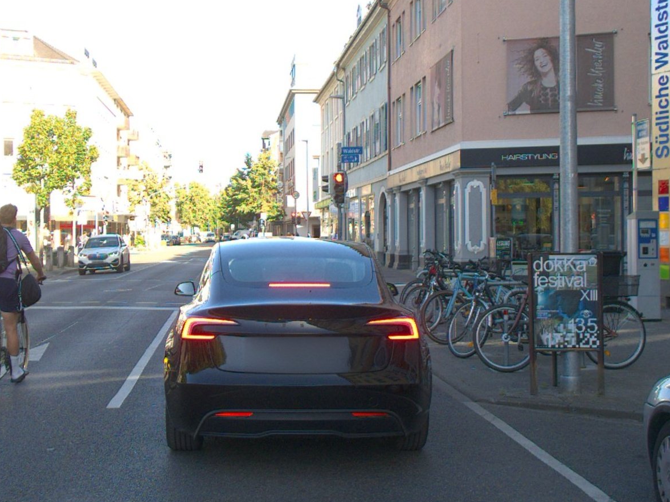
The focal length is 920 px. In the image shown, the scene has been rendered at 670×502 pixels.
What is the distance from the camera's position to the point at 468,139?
27.7 meters

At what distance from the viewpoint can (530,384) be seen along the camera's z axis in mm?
9257

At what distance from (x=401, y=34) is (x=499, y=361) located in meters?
29.3

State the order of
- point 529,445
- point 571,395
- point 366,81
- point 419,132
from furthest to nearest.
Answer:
point 366,81
point 419,132
point 571,395
point 529,445

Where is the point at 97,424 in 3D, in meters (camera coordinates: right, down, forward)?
(-1.91, 1.34, 7.32)

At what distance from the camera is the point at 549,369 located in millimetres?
10236

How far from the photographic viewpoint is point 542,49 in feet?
89.0

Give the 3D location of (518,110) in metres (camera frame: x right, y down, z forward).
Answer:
(5.32, -3.90, 27.14)

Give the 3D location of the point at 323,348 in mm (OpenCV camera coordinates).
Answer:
(-72, 583, 5779)

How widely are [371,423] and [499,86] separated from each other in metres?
22.9

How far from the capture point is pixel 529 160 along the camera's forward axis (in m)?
27.2

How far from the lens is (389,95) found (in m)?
39.7

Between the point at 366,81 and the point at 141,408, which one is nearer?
the point at 141,408

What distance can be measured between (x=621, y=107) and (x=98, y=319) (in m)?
17.0

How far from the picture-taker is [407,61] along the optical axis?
1415 inches

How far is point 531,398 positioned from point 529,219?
2539 centimetres

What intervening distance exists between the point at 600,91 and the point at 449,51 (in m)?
5.00

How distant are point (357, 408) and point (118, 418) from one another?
2.64 metres

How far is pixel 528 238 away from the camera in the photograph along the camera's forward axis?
1303 inches

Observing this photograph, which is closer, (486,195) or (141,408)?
(141,408)

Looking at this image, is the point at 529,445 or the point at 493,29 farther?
the point at 493,29

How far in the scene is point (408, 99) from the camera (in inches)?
1413

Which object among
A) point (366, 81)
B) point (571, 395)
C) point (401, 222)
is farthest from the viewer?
point (366, 81)
